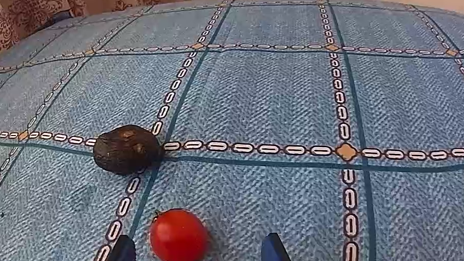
I need the width of the dark fruit at (129, 148). 3.9 cm
Which is closer to the camera if you compare the small round red tomato and the dark fruit at (129, 148)? the small round red tomato
